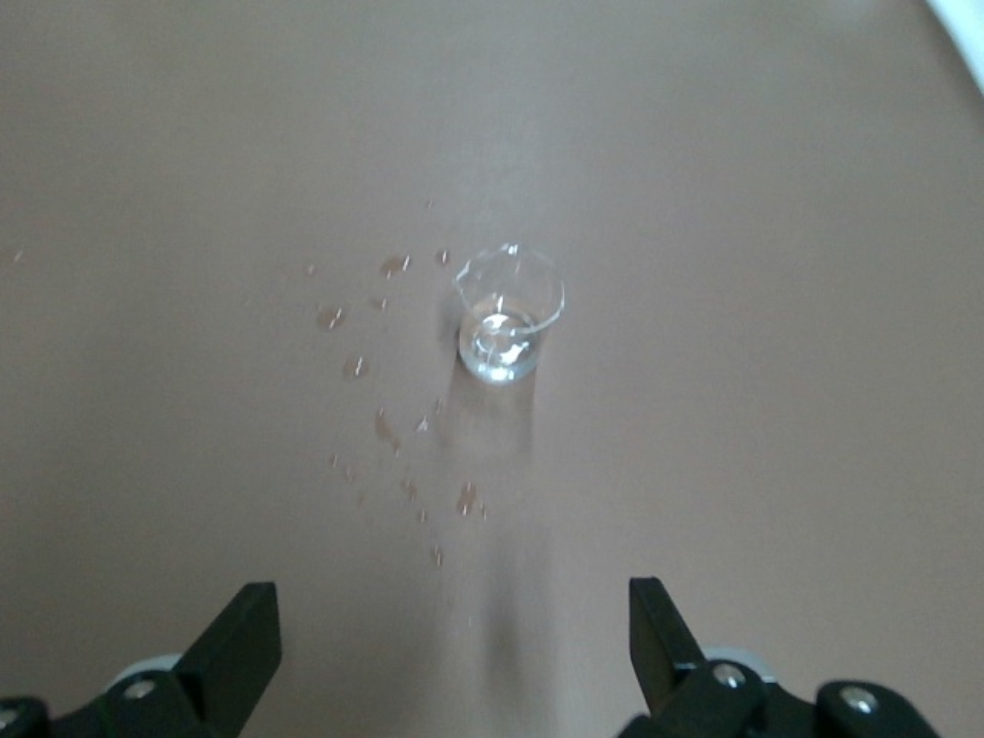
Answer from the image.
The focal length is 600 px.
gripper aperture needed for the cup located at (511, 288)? About 6 cm, judging by the image.
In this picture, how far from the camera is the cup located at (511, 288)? The cup located at (511, 288) sits about 35 cm away.
